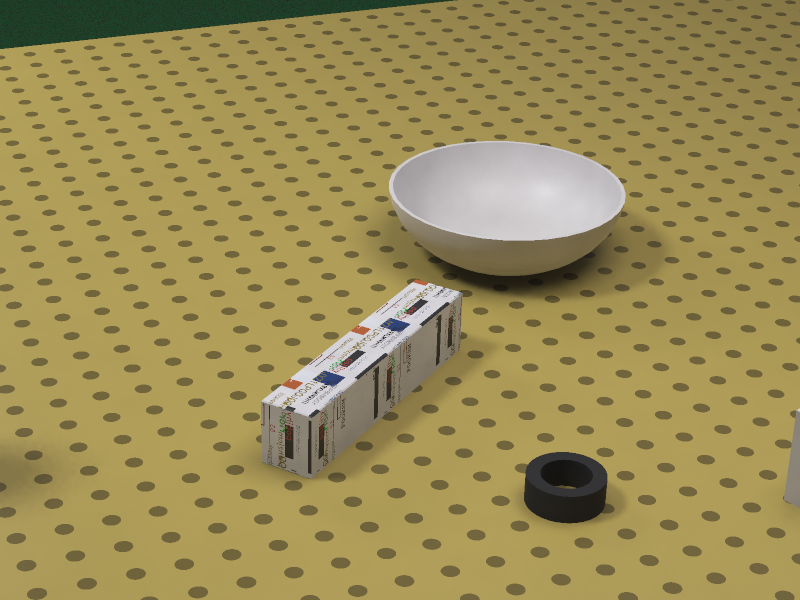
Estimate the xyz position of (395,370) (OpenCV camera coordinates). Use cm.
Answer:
(-0.3, 4.6, 128.1)

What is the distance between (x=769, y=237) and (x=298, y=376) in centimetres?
47.2

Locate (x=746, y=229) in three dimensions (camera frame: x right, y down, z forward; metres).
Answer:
(0.272, -0.055, 1.546)

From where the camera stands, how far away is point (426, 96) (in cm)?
177.2

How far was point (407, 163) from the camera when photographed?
151.2 cm

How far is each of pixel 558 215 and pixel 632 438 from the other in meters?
0.306

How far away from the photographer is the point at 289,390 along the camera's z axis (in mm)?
1221

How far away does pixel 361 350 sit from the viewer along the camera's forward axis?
1267 mm

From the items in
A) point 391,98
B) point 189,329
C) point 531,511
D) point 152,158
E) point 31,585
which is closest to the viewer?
point 31,585

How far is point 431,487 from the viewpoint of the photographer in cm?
121.2

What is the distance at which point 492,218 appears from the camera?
5.050ft

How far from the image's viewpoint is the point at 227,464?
122.8 centimetres

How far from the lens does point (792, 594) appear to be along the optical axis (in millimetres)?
1124

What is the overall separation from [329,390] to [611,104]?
0.637m

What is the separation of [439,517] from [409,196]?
1.278 feet

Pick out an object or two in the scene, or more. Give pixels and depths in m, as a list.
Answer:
- bowl [506,205]: 1.547 m

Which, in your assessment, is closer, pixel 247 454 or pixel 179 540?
pixel 179 540

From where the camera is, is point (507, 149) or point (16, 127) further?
point (16, 127)
